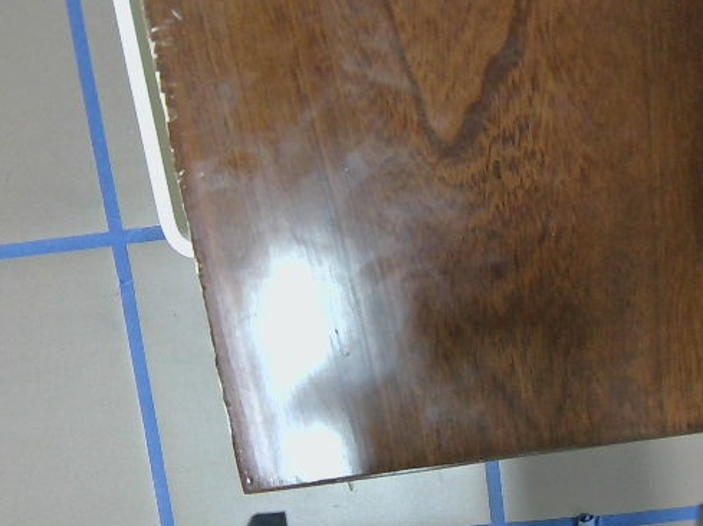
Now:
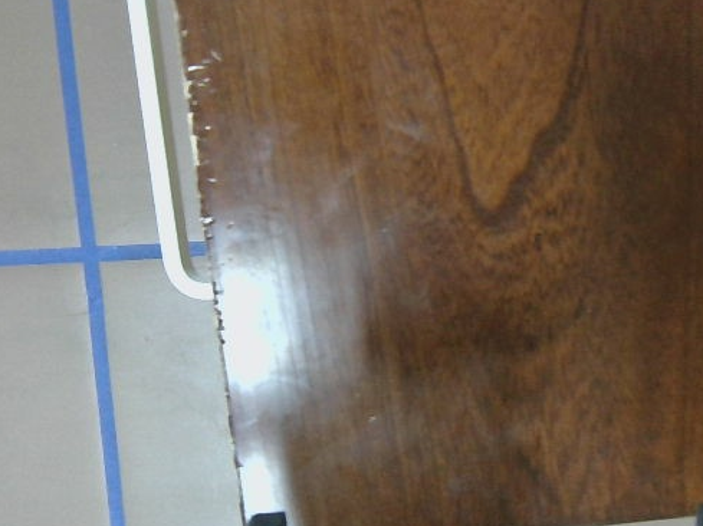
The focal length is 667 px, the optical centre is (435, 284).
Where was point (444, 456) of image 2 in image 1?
[422, 386]
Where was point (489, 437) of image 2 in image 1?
[464, 365]
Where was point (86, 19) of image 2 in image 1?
[97, 14]
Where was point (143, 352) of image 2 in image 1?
[172, 327]
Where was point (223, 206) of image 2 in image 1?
[194, 158]
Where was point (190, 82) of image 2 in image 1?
[155, 43]
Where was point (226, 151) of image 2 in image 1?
[193, 105]
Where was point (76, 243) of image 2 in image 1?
[105, 228]
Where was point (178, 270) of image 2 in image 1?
[175, 233]
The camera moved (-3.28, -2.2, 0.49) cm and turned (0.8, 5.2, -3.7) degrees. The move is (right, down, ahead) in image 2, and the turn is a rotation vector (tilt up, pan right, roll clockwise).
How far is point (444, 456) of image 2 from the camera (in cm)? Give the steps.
In image 1: (422, 386)
Lens distortion: small
Without the rotation = (422, 386) rotated by (-0.8, -5.2, 3.7) degrees = (354, 393)
Shift in x = 354 − 444 = -90 px
Pixels from centre = 354 − 435 = -81 px
Depth = (focal length × move right − pixels from centre × move ahead) / shift = (667 × (-3.28) − (-81) × 0.49) / (-90) = (-2187.76 − (-39.69)) / (-90) = -2148.07 / (-90) = 23.9 cm
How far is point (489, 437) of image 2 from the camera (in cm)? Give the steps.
In image 1: (464, 365)
Lens distortion: small
Without the rotation = (464, 365) rotated by (-0.8, -5.2, 3.7) degrees = (398, 374)
Shift in x = 398 − 489 = -91 px
Pixels from centre = 398 − 435 = -37 px
Depth = (focal length × move right − pixels from centre × move ahead) / shift = (667 × (-3.28) − (-37) × 0.49) / (-91) = (-2187.76 − (-18.13)) / (-91) = -2169.63 / (-91) = 23.8 cm
